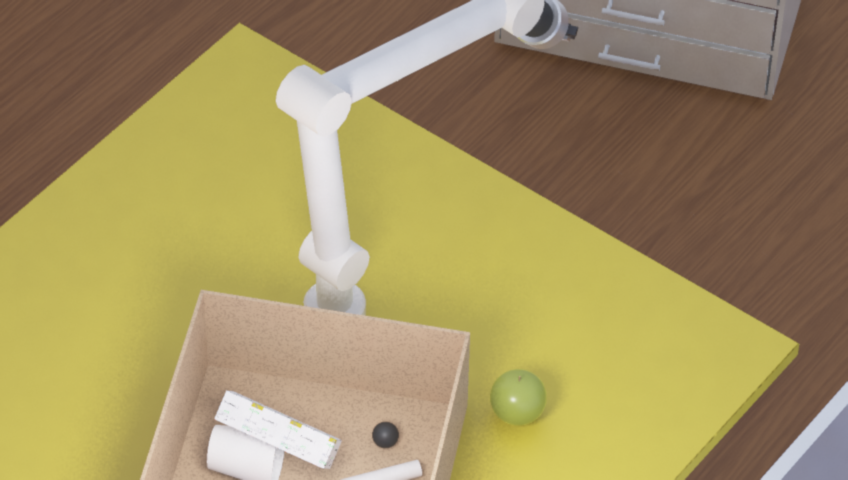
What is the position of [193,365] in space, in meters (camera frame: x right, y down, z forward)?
(-0.337, 0.183, 4.594)

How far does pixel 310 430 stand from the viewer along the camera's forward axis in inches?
175.30

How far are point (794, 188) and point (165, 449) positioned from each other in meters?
1.899

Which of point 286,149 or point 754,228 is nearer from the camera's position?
point 286,149

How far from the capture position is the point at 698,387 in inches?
184.99

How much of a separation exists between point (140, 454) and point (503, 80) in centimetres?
178.7

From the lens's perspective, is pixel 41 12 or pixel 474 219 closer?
pixel 474 219

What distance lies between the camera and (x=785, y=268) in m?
5.861

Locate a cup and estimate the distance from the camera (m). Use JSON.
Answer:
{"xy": [243, 455], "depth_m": 4.506}

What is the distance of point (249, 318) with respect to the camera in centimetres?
460.9

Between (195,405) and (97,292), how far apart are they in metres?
0.273

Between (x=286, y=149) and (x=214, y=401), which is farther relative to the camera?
(x=286, y=149)

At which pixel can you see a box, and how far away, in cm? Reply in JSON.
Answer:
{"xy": [278, 429], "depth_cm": 446.4}

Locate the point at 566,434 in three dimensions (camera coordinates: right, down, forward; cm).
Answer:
(21.0, 28.7, 463.7)

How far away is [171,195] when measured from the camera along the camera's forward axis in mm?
4941

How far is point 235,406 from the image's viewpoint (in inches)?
176.41

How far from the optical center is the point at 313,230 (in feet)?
15.111

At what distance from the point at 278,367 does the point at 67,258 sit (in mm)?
407

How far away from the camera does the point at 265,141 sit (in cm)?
502.0
